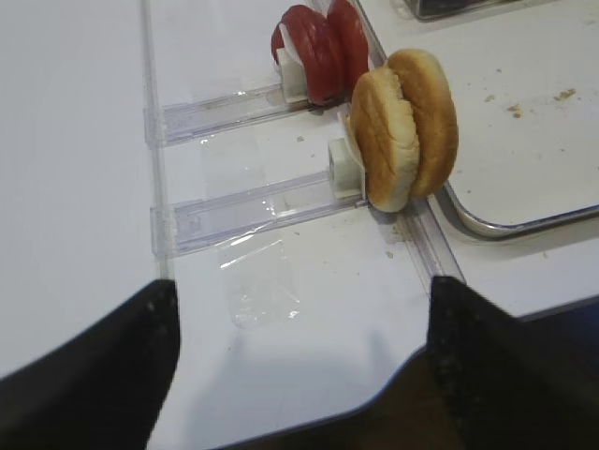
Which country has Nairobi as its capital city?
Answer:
Nairobi is the capital city of Kenya.
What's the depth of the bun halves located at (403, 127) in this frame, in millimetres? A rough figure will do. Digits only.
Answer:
249
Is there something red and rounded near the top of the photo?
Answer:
Yes, there are red, rounded pieces near the top.
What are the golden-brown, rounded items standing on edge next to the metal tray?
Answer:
They are two halves of a bread bun.
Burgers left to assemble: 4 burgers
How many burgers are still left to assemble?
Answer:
4 burgers
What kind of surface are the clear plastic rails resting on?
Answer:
They are resting on a smooth, white tabletop.
